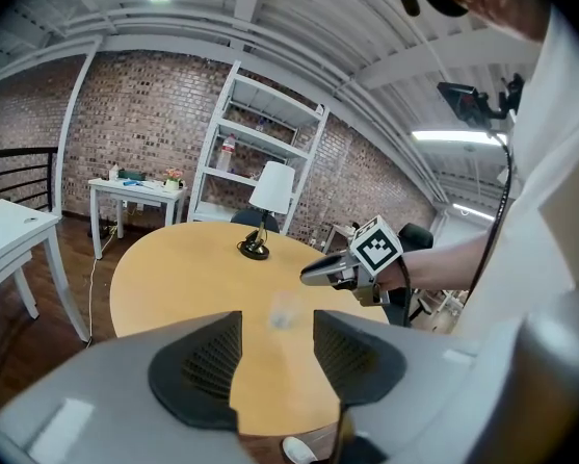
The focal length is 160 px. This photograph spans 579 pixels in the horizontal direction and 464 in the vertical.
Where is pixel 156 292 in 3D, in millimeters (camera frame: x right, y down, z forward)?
(-315, 144, 286)

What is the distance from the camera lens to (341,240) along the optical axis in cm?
308.3

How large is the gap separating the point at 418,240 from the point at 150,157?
3.048 metres

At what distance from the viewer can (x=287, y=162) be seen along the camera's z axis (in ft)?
6.748

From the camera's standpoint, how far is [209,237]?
659mm

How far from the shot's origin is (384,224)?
0.795 ft

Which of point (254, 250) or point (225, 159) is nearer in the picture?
point (254, 250)

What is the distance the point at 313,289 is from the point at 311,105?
8.098ft

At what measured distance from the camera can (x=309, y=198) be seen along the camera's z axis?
246.3cm

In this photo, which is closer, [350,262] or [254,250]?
[350,262]

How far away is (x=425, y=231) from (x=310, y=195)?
164.5 centimetres

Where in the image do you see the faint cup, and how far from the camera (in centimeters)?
[283, 312], 33.2 centimeters

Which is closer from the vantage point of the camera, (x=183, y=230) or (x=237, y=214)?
(x=183, y=230)

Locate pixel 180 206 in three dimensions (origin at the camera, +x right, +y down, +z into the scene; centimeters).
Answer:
(-124.8, -30.3, 156.2)

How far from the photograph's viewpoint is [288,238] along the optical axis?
1.038m

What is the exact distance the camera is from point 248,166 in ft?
6.296

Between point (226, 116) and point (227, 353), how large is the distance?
2.240m

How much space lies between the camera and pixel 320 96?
191.3 cm
